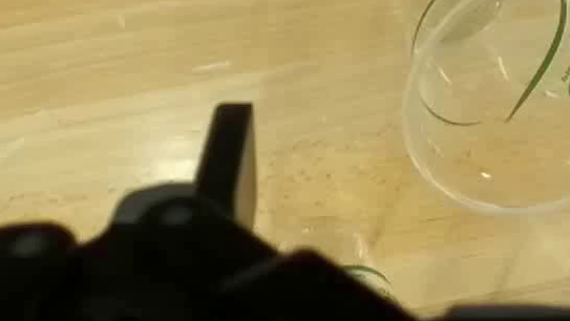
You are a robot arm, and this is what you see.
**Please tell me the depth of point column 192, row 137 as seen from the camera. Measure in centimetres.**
36.5 centimeters.

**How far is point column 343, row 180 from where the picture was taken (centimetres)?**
38.0 centimeters.

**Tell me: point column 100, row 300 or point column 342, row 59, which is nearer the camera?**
Point column 100, row 300.

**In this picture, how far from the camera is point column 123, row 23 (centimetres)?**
33.6 centimeters.

